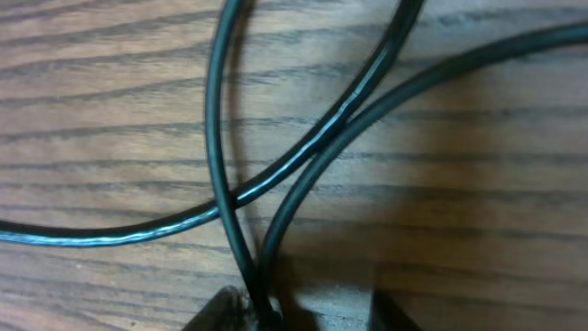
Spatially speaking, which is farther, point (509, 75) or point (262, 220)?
point (262, 220)

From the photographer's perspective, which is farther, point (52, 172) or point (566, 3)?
point (52, 172)

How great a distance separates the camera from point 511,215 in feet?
0.269

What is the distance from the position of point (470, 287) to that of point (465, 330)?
1.2 centimetres

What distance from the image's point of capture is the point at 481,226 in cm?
8.4

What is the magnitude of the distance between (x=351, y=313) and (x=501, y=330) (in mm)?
37

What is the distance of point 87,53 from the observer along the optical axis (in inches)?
4.14

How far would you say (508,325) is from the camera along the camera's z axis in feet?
0.284

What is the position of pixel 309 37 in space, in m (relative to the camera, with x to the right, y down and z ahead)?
(0.004, -0.030, 0.088)

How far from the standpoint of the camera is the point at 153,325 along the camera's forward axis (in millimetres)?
117

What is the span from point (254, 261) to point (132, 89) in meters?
0.058

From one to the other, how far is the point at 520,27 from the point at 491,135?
0.075 ft

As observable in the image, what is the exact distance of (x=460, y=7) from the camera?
3.06 inches

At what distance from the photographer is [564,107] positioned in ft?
0.247

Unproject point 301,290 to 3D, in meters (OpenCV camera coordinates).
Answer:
(0.002, 0.034, 0.100)

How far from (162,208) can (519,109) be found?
95 mm

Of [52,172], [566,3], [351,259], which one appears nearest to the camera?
[566,3]

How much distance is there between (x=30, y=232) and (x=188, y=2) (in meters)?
0.091

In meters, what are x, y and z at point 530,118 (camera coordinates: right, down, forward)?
(0.051, -0.010, 0.078)

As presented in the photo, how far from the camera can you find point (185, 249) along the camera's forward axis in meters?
0.108

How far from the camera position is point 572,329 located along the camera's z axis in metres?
0.083

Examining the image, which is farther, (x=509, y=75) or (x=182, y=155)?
(x=182, y=155)

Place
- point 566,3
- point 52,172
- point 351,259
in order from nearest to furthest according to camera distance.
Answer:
point 566,3 → point 351,259 → point 52,172
